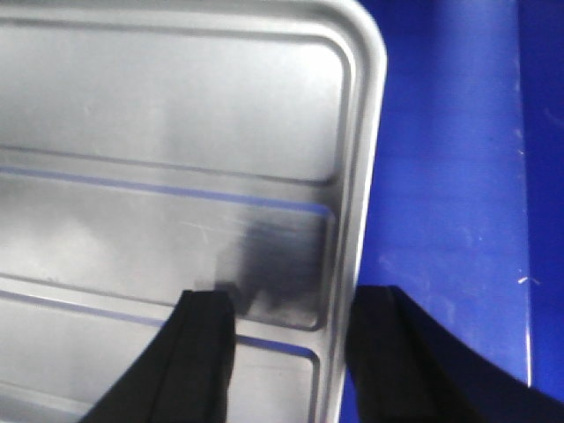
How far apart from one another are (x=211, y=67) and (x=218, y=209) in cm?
4.0

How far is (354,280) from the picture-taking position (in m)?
0.116

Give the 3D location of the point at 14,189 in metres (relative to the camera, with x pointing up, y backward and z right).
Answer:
(0.003, -0.140, -0.085)

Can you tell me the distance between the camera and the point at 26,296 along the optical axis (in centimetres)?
14.5

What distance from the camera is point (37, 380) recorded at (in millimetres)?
149

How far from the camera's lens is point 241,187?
126 millimetres

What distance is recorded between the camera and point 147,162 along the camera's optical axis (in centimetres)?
13.0

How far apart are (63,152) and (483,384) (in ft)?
0.414

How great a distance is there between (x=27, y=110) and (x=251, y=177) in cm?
7.3

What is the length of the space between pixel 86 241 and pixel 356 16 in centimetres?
10.2

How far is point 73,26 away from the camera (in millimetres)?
128

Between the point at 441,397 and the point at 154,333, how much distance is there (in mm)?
94

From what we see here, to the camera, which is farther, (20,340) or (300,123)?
(20,340)

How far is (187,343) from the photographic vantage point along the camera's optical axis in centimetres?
9.0

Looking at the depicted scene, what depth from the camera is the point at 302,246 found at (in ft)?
0.408

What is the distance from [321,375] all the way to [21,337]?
10.1 cm

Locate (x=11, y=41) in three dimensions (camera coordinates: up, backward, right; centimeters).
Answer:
(4.7, -13.3, -8.2)

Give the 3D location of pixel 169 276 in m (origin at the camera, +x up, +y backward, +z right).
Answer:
(-0.024, -0.133, -0.034)

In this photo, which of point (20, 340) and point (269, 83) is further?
point (20, 340)

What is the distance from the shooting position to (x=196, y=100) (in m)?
0.124
